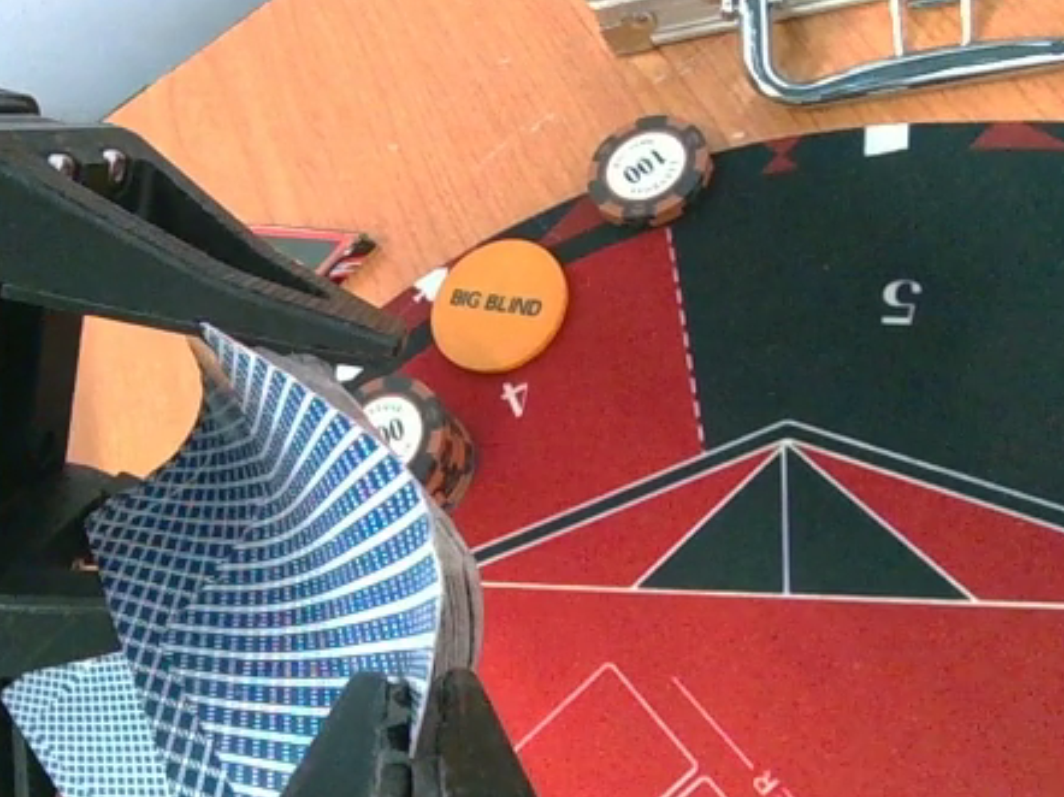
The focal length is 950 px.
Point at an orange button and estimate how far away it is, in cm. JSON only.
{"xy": [499, 307], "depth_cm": 31.7}
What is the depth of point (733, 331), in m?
0.278
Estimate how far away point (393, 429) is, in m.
0.288
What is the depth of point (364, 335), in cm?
16.0
